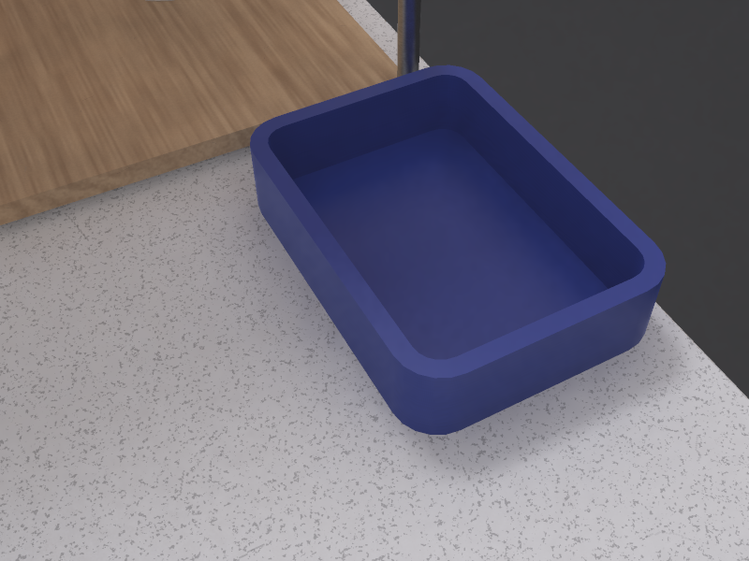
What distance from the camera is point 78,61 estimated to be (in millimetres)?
422

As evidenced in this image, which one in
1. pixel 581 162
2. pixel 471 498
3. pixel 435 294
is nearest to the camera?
pixel 471 498

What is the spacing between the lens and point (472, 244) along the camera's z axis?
353 mm

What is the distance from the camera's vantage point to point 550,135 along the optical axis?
4.699 feet

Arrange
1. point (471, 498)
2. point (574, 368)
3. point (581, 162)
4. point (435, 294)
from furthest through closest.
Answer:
point (581, 162)
point (435, 294)
point (574, 368)
point (471, 498)

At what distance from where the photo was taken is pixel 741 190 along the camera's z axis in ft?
4.401

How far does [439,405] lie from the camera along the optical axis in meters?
0.286

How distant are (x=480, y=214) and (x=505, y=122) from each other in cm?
3.8

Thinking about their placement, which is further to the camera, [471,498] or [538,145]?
[538,145]

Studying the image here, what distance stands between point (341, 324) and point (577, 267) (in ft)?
0.306

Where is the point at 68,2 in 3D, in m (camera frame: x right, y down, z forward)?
(-0.153, -0.140, 0.457)

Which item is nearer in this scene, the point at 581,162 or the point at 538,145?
the point at 538,145

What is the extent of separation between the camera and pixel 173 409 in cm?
30.6

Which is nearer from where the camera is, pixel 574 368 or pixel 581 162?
pixel 574 368

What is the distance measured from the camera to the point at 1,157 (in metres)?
0.376

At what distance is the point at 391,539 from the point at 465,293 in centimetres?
10.0

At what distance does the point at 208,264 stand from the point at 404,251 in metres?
0.076

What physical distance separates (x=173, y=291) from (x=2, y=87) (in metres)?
0.145

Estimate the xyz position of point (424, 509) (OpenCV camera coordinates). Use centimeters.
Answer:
(1.5, 7.1, 28.1)

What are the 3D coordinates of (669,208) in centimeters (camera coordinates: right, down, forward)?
(42.7, -10.5, 131.7)

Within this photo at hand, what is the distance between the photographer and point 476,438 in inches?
11.71

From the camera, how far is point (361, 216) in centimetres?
36.4

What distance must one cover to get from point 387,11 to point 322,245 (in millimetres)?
1449
